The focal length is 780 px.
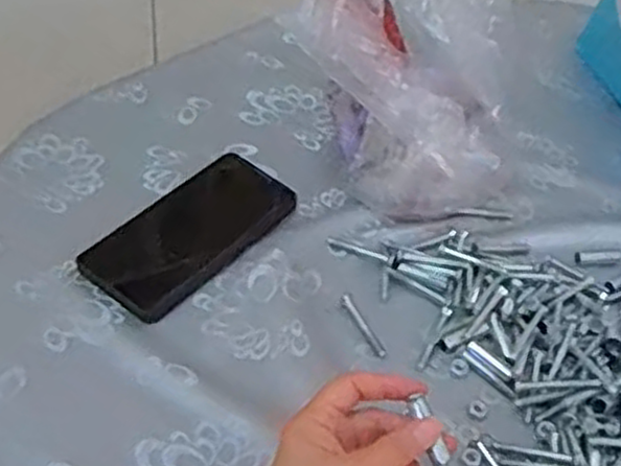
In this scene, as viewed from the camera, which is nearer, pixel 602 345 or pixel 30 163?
pixel 602 345

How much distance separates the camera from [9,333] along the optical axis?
52.6 centimetres

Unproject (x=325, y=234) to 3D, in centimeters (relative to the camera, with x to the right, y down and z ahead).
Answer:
(1.3, 0.2, 61.9)

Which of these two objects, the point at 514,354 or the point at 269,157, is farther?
the point at 269,157

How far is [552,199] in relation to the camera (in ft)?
2.242

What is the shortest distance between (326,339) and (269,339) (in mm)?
41

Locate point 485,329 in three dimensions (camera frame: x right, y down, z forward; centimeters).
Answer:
(12.9, 7.1, 56.2)

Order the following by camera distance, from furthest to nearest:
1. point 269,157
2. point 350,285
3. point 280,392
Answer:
point 269,157
point 350,285
point 280,392

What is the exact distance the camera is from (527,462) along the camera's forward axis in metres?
0.495

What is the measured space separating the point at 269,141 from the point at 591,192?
0.952 feet

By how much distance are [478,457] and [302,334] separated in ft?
0.487

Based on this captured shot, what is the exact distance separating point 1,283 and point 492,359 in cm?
34.8

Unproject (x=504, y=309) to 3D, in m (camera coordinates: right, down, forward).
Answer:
(0.146, 0.057, 0.573)

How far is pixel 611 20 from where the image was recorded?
78.0 centimetres

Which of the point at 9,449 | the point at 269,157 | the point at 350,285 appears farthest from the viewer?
the point at 269,157

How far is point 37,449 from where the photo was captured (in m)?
0.471

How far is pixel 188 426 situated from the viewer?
0.494m

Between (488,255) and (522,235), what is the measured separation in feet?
0.164

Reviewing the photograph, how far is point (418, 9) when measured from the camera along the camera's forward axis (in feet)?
1.768

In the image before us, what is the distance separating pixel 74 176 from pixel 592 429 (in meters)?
0.431

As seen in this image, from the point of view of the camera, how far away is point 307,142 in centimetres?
70.0

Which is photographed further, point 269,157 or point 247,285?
point 269,157

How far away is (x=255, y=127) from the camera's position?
70.4 cm
